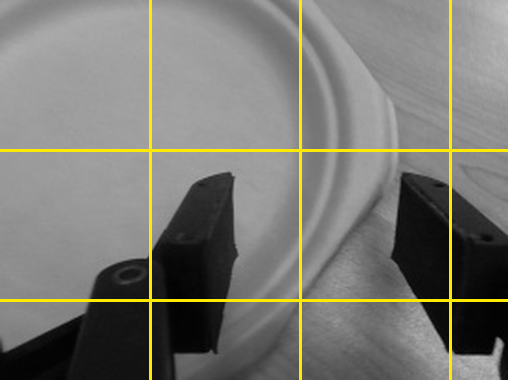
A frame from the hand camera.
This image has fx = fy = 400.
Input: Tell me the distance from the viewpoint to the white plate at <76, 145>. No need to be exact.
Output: 5in.
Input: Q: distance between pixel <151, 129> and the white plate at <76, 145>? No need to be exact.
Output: 1in.
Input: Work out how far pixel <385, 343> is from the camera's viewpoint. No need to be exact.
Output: 4in.
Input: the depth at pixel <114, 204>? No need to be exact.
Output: 5in.
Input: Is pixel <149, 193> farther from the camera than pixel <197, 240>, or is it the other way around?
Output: Pixel <149, 193>.
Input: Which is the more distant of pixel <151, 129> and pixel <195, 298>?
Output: Pixel <151, 129>.
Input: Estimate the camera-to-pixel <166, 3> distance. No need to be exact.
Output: 6in.
